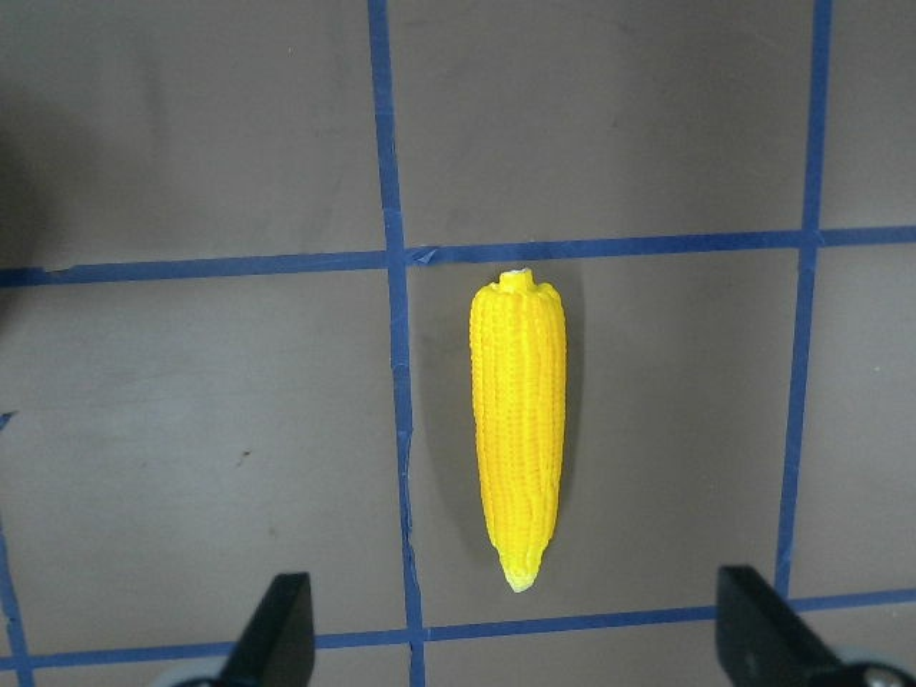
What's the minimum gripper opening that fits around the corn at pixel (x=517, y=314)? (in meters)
0.048 meters.
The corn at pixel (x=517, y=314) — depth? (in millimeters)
343 millimeters.
